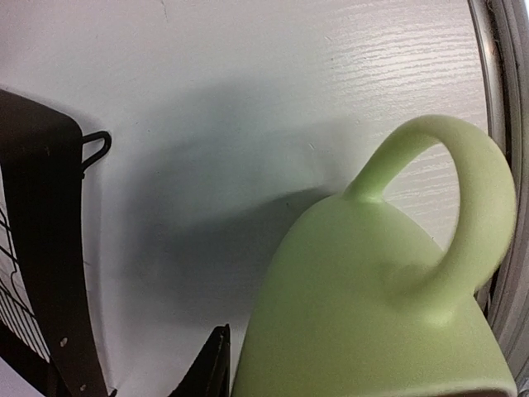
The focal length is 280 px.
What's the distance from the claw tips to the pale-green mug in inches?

2.2

